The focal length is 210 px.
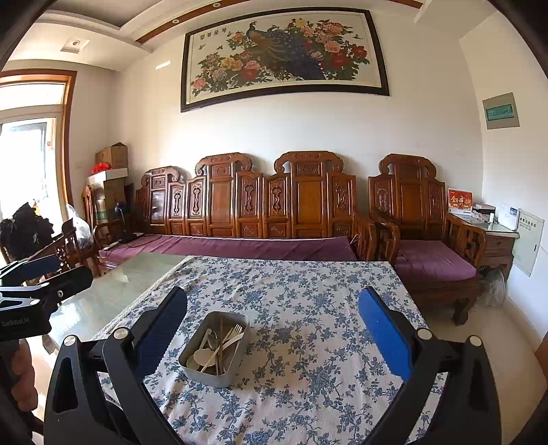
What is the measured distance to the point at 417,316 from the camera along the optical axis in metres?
0.503

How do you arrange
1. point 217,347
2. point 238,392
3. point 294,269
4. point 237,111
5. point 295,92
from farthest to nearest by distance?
point 237,111, point 295,92, point 294,269, point 217,347, point 238,392

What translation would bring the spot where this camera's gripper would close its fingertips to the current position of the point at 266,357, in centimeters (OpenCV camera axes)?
(-1.5, 26.9, 31.6)

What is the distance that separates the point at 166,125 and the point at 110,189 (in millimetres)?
862

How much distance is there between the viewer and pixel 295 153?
152.1cm

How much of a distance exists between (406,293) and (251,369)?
58.3 centimetres

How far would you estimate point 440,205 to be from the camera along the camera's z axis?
4.238ft

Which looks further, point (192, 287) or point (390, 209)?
point (390, 209)

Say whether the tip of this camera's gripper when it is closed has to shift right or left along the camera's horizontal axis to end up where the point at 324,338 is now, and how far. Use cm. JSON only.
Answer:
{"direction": "right", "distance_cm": 13.5}

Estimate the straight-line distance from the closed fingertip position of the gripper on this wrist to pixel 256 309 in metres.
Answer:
0.547

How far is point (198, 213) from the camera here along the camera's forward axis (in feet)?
5.751

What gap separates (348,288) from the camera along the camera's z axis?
71.0cm

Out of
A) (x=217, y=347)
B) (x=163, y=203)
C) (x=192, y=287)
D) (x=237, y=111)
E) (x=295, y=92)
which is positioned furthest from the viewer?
(x=163, y=203)

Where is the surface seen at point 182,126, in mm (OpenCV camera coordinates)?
(-845, -977, 1673)

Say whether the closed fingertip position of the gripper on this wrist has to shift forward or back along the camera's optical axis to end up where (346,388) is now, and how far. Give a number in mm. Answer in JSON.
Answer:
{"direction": "forward", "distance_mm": 206}

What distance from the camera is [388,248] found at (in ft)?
3.347

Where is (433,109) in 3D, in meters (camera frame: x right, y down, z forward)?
(1.356, -1.031, 1.159)

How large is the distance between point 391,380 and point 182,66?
254.7 cm

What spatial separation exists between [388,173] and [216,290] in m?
1.433

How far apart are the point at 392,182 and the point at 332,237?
63.7cm

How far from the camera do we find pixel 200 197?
1739 mm

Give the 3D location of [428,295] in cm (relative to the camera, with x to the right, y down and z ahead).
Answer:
(85.4, 35.1, 88.4)

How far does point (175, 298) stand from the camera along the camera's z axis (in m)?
0.102

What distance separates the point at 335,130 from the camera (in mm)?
1439

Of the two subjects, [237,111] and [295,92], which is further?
[237,111]

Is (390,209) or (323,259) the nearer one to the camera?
(323,259)

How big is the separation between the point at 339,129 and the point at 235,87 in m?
0.929
